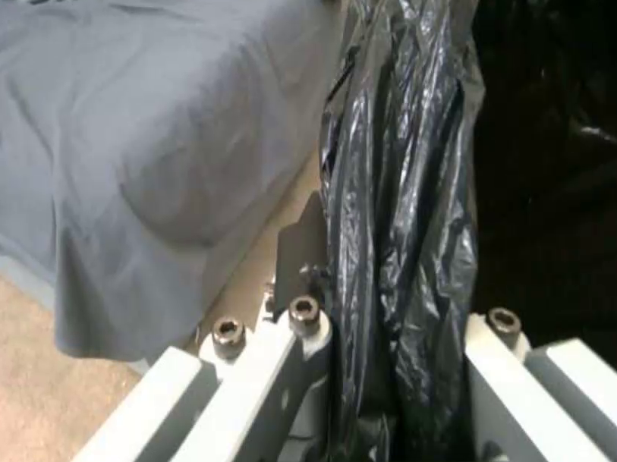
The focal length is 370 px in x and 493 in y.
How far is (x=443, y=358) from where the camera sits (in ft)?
0.311

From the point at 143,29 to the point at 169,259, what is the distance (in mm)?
345

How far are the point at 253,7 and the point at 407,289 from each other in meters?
0.566

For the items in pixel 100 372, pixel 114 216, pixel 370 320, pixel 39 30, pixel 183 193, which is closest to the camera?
pixel 370 320

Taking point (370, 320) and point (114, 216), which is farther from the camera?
point (114, 216)

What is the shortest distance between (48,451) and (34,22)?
60.9 cm

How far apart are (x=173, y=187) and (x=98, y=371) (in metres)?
0.309

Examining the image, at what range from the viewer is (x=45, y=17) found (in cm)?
72.0

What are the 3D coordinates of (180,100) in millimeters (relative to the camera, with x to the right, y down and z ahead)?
(-154, -118, 440)

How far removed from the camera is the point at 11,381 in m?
0.582

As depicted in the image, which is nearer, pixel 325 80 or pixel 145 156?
pixel 145 156

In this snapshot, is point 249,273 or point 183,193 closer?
point 183,193

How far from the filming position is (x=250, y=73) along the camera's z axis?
0.529 metres

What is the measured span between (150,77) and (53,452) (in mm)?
412

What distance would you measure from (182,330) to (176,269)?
0.193ft

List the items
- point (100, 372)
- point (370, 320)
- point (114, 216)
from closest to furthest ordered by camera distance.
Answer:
point (370, 320) < point (114, 216) < point (100, 372)

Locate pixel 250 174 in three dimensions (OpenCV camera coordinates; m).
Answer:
(-0.087, -0.064, 0.559)

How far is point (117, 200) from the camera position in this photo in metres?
0.368

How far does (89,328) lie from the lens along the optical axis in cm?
39.5

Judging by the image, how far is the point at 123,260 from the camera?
381mm

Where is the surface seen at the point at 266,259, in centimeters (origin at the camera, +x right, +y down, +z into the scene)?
(-7.6, 3.9, 66.5)

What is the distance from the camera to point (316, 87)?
710mm

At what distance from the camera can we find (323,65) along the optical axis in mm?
719
